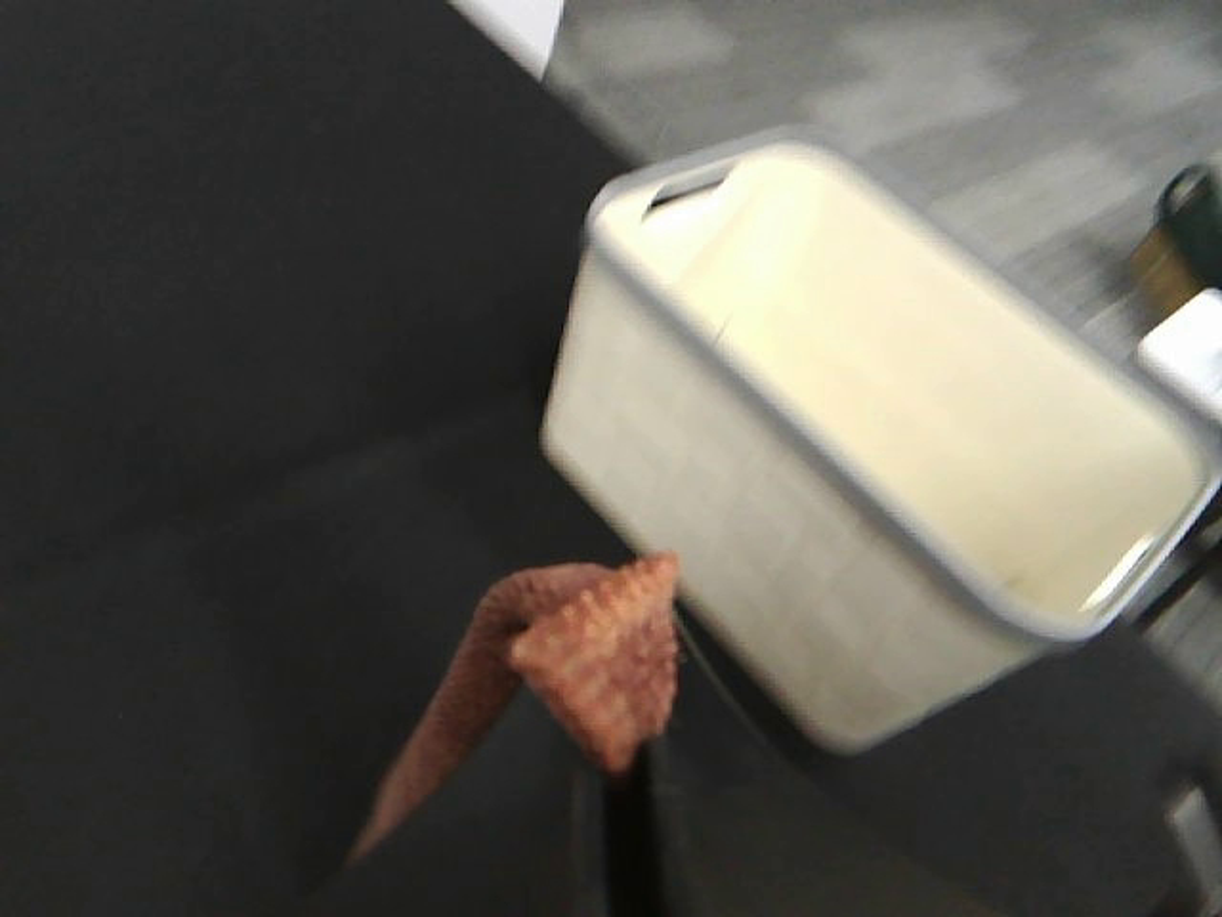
The white bin is approximately 12.8 inches in width.
